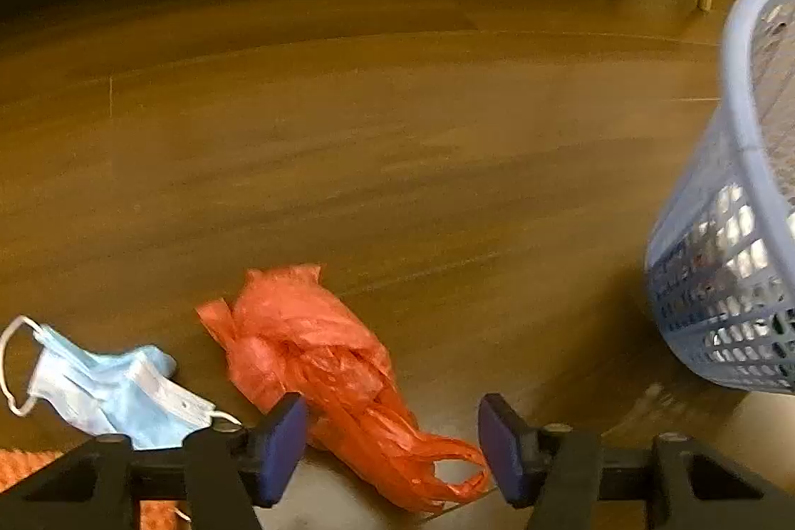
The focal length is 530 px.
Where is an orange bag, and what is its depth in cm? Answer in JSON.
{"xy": [287, 335], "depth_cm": 23.2}
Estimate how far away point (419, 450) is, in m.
0.226
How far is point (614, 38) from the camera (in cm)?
61.2
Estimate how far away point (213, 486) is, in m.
0.078
